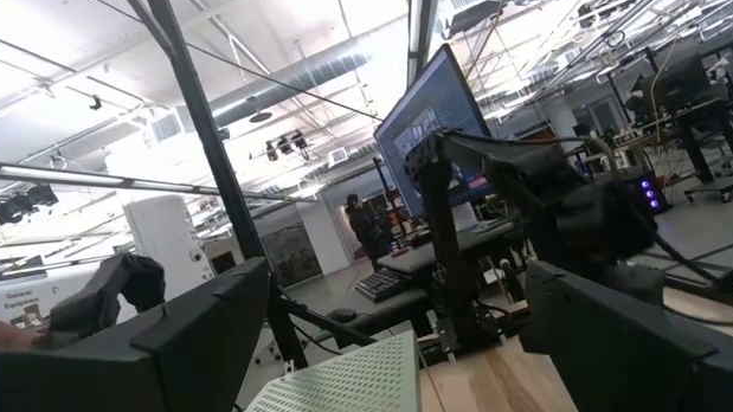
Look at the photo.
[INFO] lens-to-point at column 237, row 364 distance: 0.09 meters
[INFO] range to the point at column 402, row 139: 1.47 meters
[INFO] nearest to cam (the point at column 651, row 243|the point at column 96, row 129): the point at column 651, row 243
